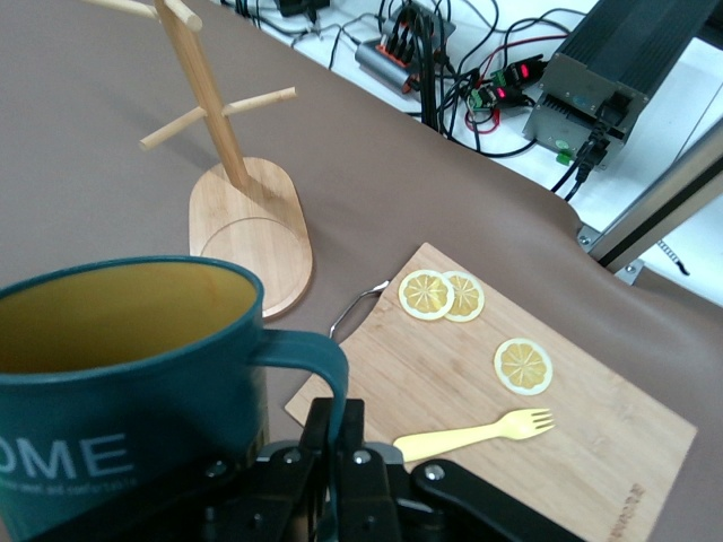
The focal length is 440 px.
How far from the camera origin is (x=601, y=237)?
474 millimetres

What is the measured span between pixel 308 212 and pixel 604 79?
37.0 cm

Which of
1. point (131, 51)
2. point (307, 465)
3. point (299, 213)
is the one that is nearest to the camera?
point (307, 465)

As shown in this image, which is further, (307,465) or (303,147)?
(303,147)

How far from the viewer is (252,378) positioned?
0.12 meters

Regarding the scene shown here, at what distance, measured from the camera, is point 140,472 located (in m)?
0.10

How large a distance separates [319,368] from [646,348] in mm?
463

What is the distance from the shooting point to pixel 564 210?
1.718 ft

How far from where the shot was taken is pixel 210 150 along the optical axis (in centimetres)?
57.2

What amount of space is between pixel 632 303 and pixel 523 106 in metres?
0.31

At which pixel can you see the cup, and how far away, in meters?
(124, 372), 0.092 meters

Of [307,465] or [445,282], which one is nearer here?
[307,465]

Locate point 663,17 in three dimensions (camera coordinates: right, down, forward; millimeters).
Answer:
(360, -312, 525)

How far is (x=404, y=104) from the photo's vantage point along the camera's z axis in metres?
0.62

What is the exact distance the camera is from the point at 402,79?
0.61 meters

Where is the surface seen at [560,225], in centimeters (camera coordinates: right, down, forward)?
(23.1, -6.0, 51.4)

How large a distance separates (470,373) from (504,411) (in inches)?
1.89

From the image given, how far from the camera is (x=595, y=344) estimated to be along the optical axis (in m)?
0.46
